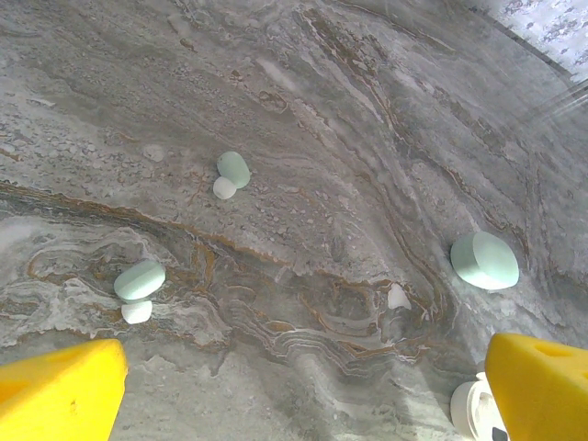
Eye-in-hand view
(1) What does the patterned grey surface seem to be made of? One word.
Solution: Marble
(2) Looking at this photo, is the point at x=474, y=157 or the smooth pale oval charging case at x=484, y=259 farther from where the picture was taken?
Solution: the point at x=474, y=157
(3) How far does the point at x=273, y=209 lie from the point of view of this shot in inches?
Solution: It's roughly 8.6 inches from the lens.
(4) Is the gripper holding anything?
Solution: No, it's empty.
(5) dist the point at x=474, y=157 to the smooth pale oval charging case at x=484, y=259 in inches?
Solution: 5.6 inches or so.
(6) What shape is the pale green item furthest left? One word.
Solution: Oval
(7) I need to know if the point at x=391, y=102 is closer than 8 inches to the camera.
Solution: no
